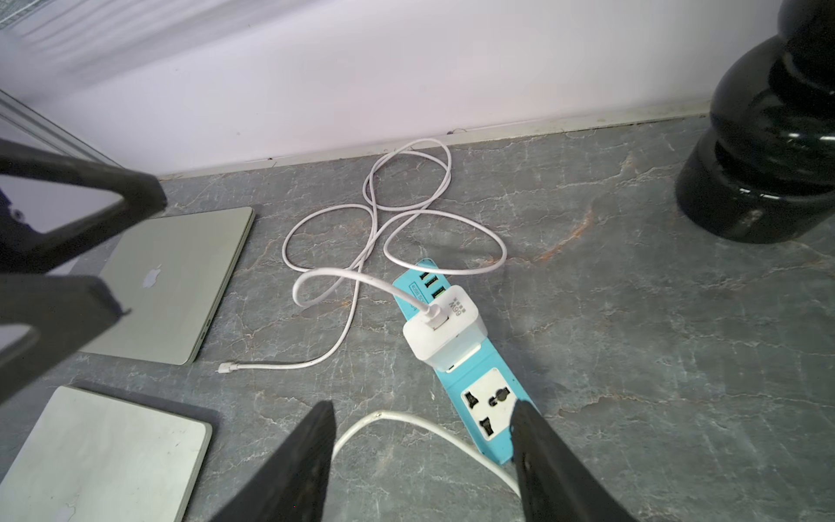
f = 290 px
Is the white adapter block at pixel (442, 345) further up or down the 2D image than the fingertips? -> up
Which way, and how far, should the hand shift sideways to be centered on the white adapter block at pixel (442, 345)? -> right: 14 mm
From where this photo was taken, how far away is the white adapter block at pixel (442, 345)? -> 187 mm
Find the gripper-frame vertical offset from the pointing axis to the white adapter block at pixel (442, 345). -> down: 44 mm
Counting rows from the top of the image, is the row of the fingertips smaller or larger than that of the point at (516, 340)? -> larger
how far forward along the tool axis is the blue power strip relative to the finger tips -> 96 mm
